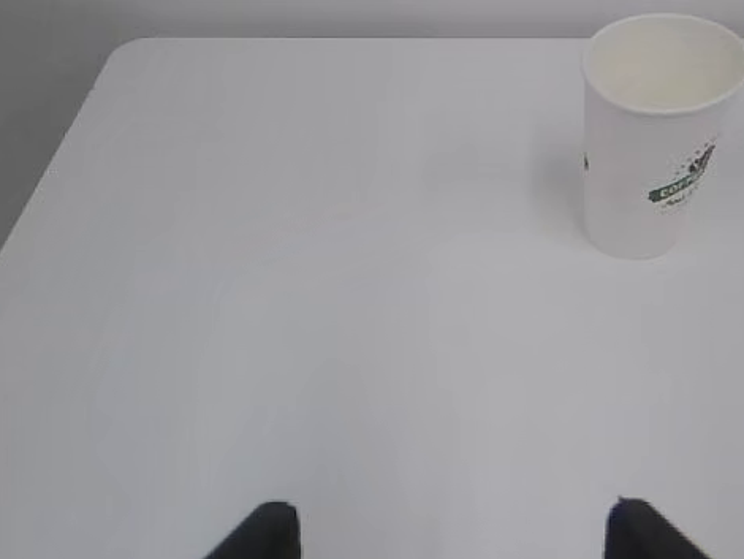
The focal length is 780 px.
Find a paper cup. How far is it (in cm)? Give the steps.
Position in the image: (660, 133)
Edge pixels: (583, 136), (719, 136)
Size in the image = 719 - 583 = 136 px
Real size ~ 6.9 cm
Distance from the camera = focal length * real size / size in the image = 780 * 6.9 / 136 = 39.6 cm
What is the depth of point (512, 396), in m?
0.416
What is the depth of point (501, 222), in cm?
49.8
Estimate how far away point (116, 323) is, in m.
0.460
